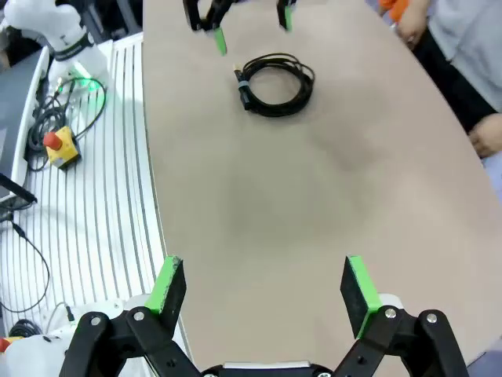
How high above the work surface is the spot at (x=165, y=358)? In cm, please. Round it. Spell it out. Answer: thirty centimetres
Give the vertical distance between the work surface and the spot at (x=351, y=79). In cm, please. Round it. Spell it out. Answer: zero centimetres
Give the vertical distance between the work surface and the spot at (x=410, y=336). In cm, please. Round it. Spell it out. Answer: twenty-nine centimetres
